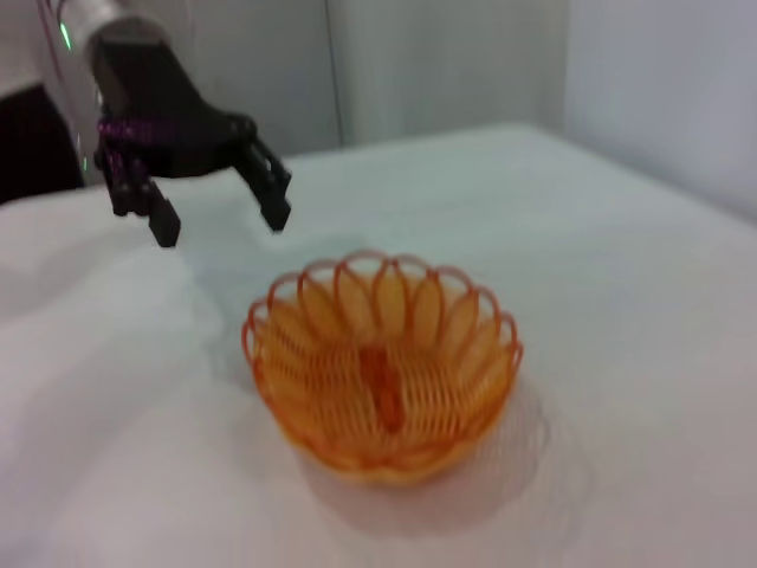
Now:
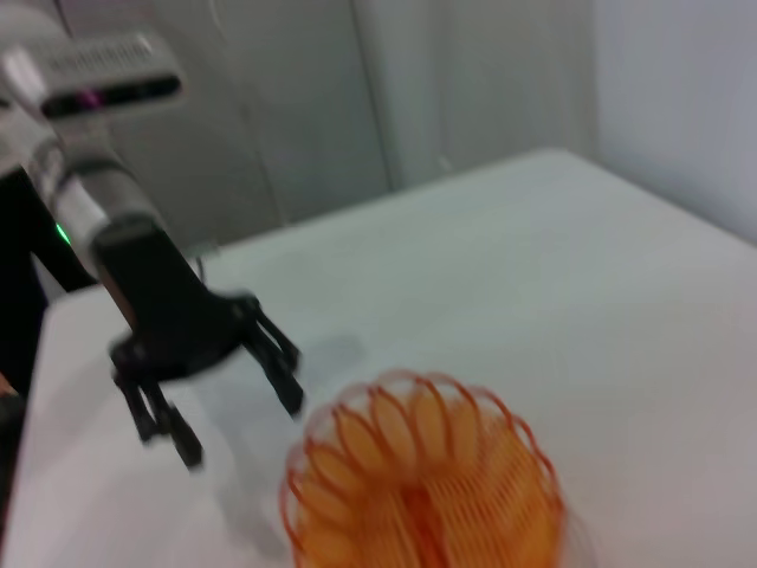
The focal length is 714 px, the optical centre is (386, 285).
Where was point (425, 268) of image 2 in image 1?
[389, 198]
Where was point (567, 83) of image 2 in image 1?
[534, 72]
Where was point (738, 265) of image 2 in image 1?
[689, 214]
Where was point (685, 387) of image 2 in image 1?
[635, 300]
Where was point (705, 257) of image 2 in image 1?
[658, 206]
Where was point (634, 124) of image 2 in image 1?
[598, 96]
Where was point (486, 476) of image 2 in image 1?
[444, 344]
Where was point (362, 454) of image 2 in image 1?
[322, 319]
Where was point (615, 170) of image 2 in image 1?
[576, 144]
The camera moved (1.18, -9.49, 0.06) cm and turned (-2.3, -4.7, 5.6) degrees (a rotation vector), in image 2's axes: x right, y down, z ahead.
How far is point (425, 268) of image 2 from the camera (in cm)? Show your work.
In image 1: (389, 198)
Lens distortion: small
Corrected for the turn = (389, 198) rotated by (2.3, 4.7, -5.6) degrees = (438, 166)
Parallax in y = 166 - 268 = -102 px
Pixels from centre = 166 - 285 = -119 px
Depth = (focal length · move down - pixels from centre · move ahead) / parallax = (714 · (-9.49) - (-119) · 0.06) / (-102) = (-6775.86 - (-7.14)) / (-102) = -6768.72 / (-102) = 66.4 cm
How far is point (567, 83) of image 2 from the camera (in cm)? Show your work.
In image 1: (534, 72)
Lens distortion: small
Corrected for the turn = (534, 72) rotated by (2.3, 4.7, -5.6) degrees = (575, 19)
Parallax in y = 19 - 83 = -64 px
Pixels from centre = 19 - 285 = -266 px
Depth = (focal length · move down - pixels from centre · move ahead) / parallax = (714 · (-9.49) - (-266) · 0.06) / (-64) = (-6775.86 - (-15.96)) / (-64) = -6759.9 / (-64) = 105.6 cm
